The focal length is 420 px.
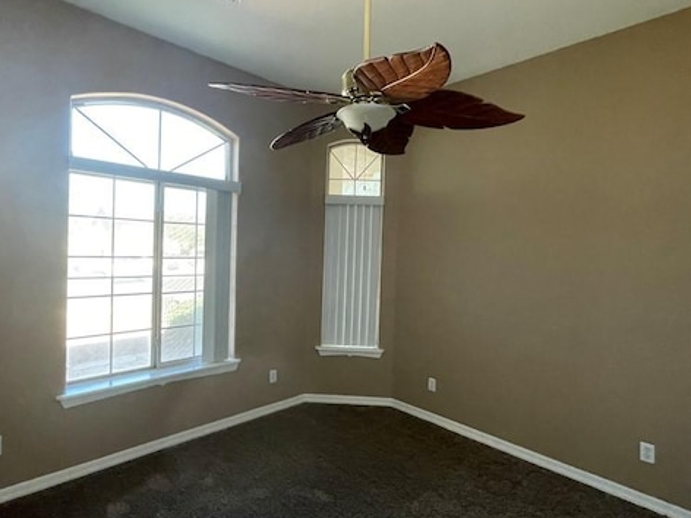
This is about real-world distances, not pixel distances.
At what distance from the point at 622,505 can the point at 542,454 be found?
54 centimetres

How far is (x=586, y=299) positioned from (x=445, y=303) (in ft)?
3.53

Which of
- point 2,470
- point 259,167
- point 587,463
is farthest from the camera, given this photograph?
point 259,167

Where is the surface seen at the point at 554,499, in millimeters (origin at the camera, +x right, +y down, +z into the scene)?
(1251, 1448, 2564)

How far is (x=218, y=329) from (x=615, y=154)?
3103mm

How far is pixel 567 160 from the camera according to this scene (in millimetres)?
2872

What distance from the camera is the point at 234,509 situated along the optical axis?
2.33 metres

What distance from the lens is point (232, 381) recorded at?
3455 mm

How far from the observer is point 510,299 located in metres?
3.17

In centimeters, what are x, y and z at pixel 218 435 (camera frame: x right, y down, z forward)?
(-99, 137, 325)

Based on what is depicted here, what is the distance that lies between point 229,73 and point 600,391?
3.49 meters

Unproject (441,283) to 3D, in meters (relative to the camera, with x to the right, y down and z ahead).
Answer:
(0.81, 0.20, 3.60)

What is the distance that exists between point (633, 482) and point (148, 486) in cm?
292

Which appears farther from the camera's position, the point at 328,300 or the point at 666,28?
the point at 328,300

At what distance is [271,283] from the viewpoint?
12.1 feet

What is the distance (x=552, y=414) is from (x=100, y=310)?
3.15 m

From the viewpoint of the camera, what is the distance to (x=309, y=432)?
3345 millimetres

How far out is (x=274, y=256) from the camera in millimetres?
3704

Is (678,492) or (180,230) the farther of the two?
(180,230)

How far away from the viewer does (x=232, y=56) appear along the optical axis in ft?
10.2

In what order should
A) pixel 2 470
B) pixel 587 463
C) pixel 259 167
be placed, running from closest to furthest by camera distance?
pixel 2 470
pixel 587 463
pixel 259 167

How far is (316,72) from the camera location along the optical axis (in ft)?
11.0
